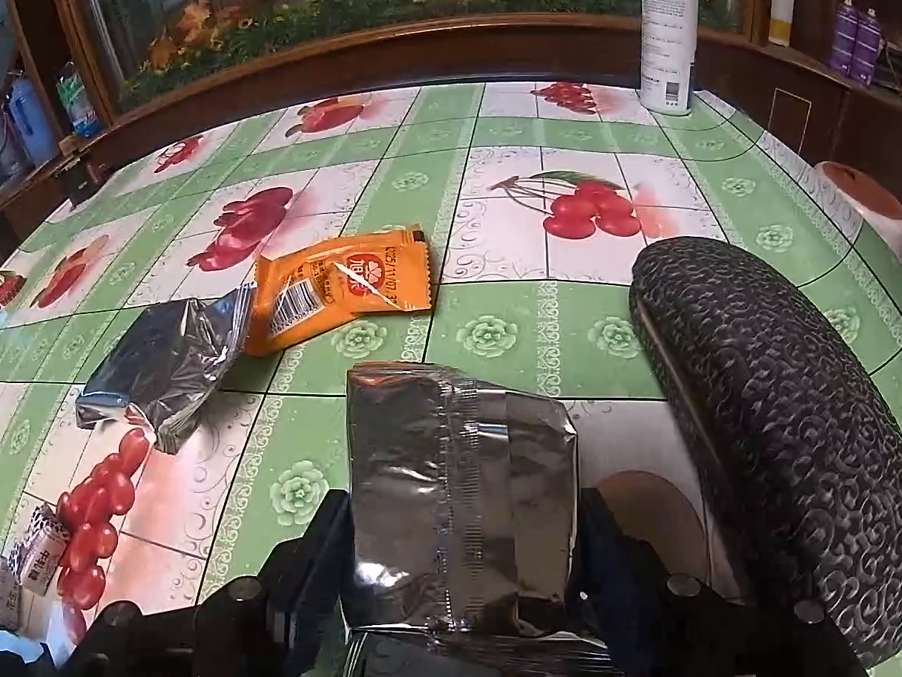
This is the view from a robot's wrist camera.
The depth at the black patterned case is 0.091 m.
The silver foil pack is roughly 0.052 m across.
From the viewpoint of this photo, the silver foil pack is 0.102 m away.
The 3D distance between the silver foil pack at (462,502) and the orange sachet at (337,284) comes to 0.111 m.
